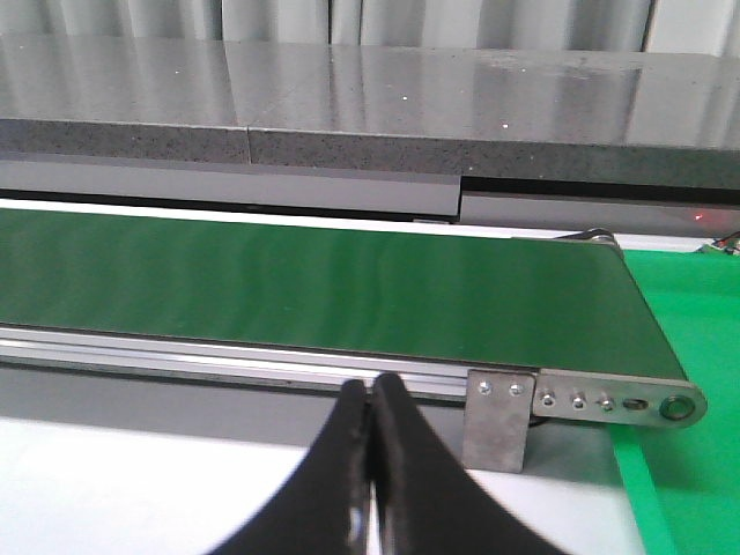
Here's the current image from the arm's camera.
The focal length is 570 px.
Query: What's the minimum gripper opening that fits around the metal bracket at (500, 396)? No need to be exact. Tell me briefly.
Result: Approximately 3 cm.
